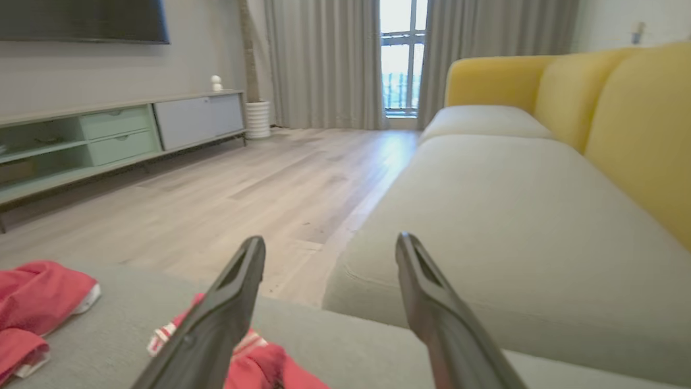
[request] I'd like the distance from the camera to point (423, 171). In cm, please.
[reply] 90 centimeters
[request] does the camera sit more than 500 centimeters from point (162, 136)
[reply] no
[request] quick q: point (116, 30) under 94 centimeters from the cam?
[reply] no
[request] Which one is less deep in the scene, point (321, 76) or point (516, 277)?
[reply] point (516, 277)
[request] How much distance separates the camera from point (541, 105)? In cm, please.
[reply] 206 centimeters
